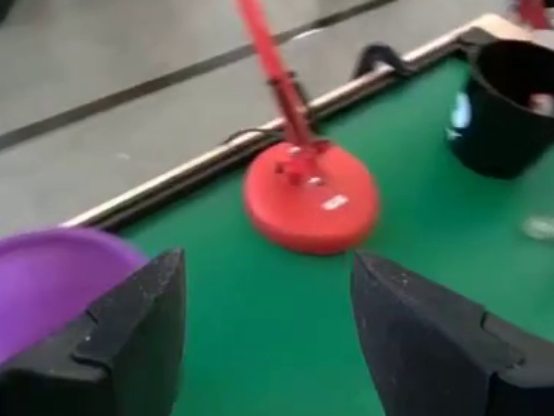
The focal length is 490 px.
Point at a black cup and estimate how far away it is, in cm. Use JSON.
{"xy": [502, 135], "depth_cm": 54.1}
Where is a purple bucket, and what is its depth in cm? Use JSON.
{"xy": [6, 298], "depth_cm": 35.5}
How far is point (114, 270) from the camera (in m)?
0.346
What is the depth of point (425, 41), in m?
2.282
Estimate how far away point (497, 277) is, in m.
0.500
